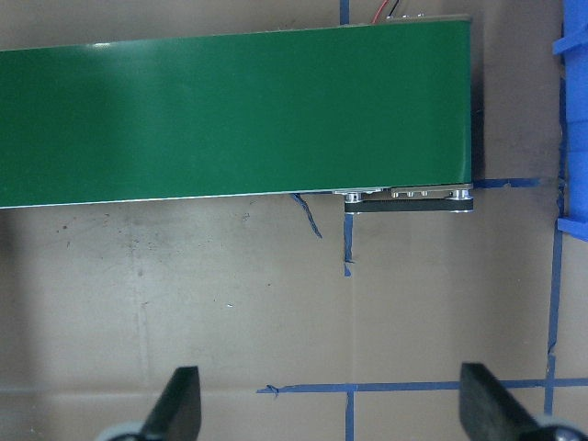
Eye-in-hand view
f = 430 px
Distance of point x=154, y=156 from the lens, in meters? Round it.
0.42

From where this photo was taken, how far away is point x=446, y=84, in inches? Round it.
16

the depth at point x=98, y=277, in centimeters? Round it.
50

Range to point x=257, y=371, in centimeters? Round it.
51

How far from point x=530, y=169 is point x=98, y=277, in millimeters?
511

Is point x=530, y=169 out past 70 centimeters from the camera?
no

